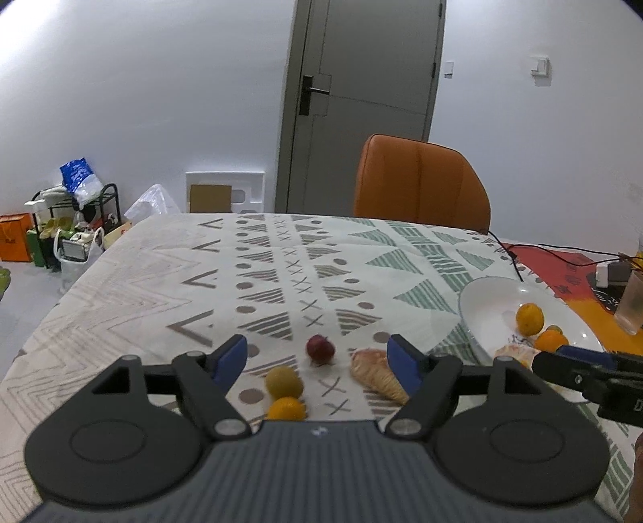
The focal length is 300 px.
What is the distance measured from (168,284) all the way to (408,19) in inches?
73.73

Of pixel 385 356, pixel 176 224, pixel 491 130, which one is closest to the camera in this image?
pixel 385 356

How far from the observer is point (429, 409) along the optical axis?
0.216 ft

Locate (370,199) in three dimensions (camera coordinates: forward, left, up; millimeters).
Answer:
(704, -124, 168)

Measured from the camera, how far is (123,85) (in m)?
1.163

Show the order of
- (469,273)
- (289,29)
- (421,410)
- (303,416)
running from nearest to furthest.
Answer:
(421,410)
(303,416)
(469,273)
(289,29)

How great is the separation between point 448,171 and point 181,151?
4.478ft

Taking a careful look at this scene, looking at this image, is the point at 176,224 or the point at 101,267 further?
the point at 176,224

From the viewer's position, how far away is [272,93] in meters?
1.384

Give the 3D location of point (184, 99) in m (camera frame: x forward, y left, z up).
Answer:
(1.305, 0.725, 0.910)

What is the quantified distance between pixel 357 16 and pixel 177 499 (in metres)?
1.868

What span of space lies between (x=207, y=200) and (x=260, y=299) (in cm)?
144.2

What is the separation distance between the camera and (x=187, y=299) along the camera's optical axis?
28.2 cm

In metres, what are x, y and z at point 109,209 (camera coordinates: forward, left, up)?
(1.461, 1.267, 0.359)

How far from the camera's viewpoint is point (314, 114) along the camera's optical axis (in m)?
1.479

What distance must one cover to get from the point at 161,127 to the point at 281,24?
0.864 m

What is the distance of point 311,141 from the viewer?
5.093ft

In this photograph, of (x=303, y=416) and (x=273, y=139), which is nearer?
(x=303, y=416)

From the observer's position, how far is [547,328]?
27.4cm

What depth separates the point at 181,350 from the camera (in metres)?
0.225

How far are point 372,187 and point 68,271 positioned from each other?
1.553 m

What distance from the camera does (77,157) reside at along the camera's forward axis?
4.225 feet

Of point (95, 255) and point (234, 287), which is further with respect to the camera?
point (95, 255)
